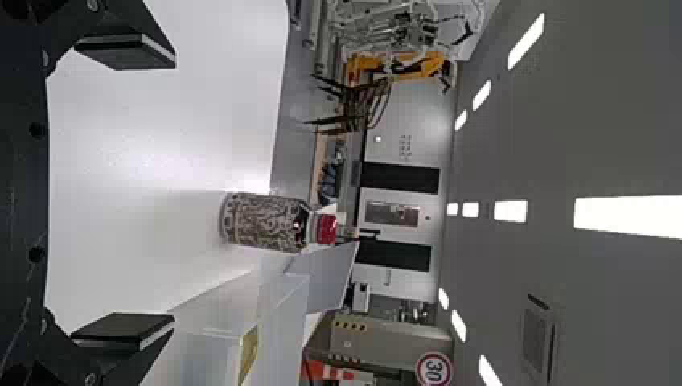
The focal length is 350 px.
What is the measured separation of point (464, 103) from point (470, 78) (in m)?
0.71

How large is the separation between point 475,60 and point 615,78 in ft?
19.91

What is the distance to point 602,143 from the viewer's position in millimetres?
2948

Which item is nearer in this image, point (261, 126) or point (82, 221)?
point (82, 221)

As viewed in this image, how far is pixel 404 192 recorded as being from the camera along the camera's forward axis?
10.35 meters

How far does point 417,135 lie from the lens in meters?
10.21

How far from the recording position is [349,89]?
383.1cm

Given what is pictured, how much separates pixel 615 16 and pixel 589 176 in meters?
1.38

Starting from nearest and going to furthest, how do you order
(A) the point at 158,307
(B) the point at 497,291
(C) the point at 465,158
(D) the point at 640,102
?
(A) the point at 158,307 → (D) the point at 640,102 → (B) the point at 497,291 → (C) the point at 465,158

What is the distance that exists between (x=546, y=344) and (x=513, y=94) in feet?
12.08

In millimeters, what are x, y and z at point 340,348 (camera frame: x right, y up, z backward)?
(-27, -3497, -7741)

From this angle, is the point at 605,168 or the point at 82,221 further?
the point at 605,168

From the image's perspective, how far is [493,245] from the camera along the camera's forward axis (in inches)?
221.03

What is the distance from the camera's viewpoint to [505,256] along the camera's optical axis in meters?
4.94

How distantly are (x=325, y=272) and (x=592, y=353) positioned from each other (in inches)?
112.07

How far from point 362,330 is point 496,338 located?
3454 millimetres

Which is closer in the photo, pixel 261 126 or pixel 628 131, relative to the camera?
pixel 261 126

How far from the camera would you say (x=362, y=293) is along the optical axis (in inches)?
372.73

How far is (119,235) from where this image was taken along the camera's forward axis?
0.26m

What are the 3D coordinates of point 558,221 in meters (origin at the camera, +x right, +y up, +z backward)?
(2.220, -0.301, -3.527)

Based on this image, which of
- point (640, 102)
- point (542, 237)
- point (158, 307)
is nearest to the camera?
point (158, 307)

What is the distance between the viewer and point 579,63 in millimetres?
3467

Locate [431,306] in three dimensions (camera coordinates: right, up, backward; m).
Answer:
(2.671, -3.393, -10.257)
